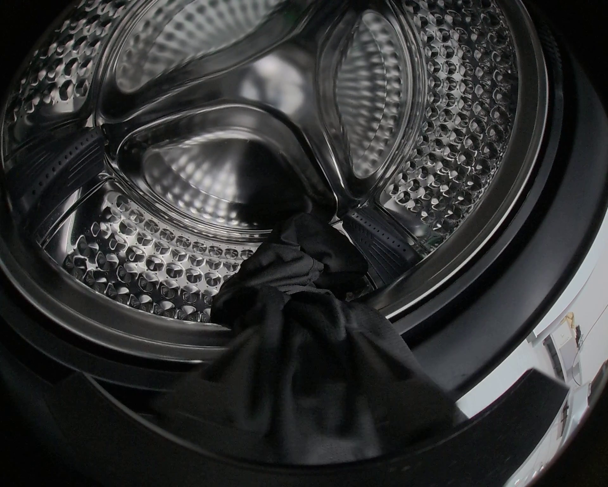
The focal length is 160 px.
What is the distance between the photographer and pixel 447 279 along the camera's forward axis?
0.100 m

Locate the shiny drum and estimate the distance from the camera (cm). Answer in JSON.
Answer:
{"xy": [190, 158], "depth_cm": 18.2}

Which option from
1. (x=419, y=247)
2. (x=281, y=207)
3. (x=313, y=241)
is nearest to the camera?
(x=313, y=241)

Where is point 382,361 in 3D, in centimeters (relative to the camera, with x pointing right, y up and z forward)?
(3.4, -5.2, 5.8)

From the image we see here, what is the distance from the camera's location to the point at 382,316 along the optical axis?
0.086m

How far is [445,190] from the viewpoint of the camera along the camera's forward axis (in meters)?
0.202

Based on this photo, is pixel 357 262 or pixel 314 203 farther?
pixel 314 203

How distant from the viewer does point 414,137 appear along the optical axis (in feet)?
0.748

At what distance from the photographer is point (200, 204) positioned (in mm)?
235

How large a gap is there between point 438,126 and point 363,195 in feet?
0.622

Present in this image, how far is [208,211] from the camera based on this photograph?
0.805 ft

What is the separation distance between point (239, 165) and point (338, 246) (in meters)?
0.176

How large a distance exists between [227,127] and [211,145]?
0.032 m

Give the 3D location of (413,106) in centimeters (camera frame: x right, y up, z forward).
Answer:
(19.5, 24.3, 20.4)

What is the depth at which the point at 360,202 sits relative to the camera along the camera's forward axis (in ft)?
1.031

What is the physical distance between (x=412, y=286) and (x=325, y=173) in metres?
0.203

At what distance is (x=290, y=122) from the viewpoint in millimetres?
177
